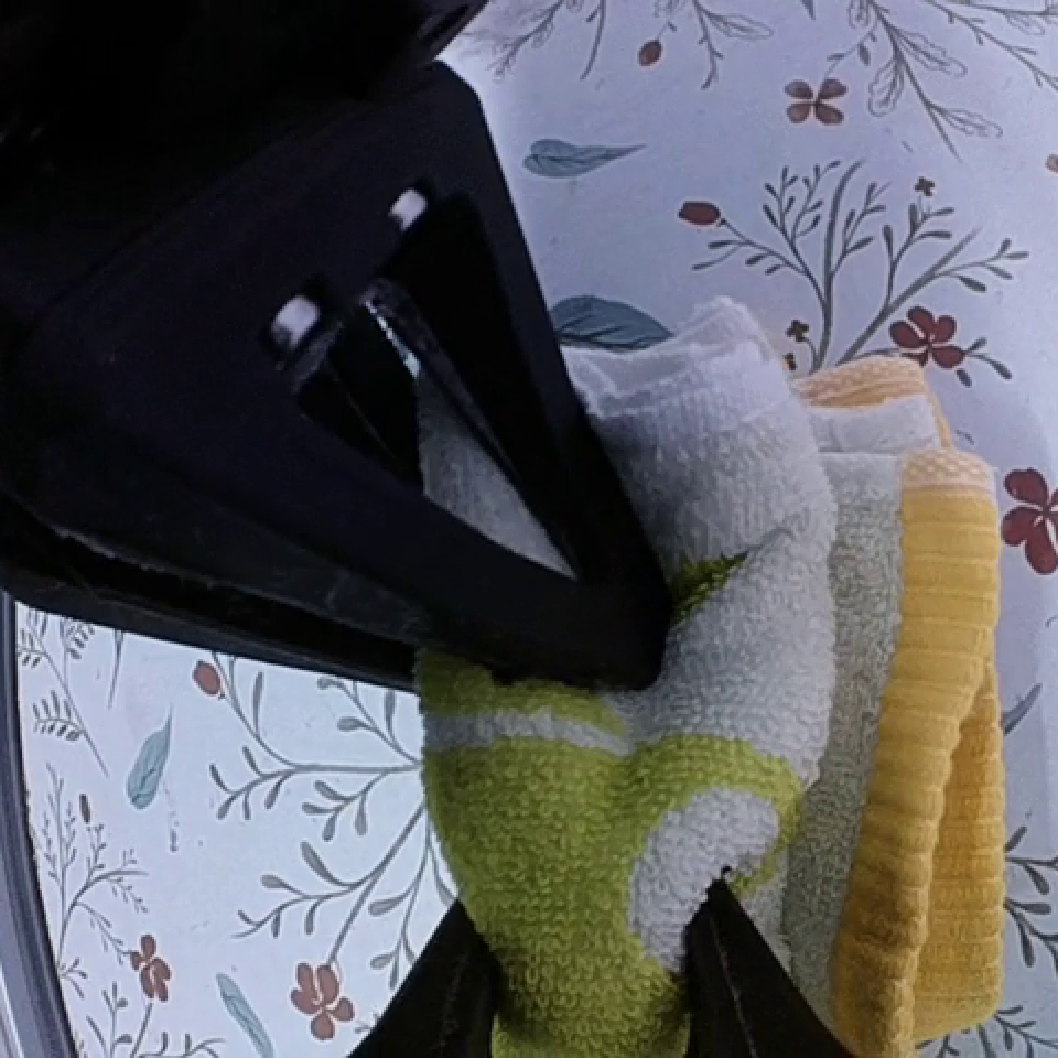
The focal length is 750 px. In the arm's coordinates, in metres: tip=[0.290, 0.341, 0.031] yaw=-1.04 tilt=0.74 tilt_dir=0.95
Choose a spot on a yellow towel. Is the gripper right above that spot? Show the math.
Yellow towel: pixel (915, 964)
Spot straight below the gripper: (592, 907)
Offset right in the picture ≈ 0.043 m
Offset up in the picture ≈ -0.009 m
Picture right, in the arm's axes = (cos(yaw), sin(yaw)) = (cos(-1.04), sin(-1.04)) = (0.506, -0.862)
Picture up, in the arm's axes = (-sin(yaw), cos(yaw)) = (0.862, 0.506)
Move = offset right * picture right + offset up * picture up = 0.043 * (0.506, -0.862) + (-0.009) * (0.862, 0.506) = (0.014, -0.042) m
New position = tip + move = (0.290, 0.341) + (0.014, -0.042) = (0.304, 0.299) m
Length of the move = sqrt(0.014^2 + (-0.042)^2) = 0.044 m
Lined up (within 0.02 m)? 0.044 >= 0.02, so no
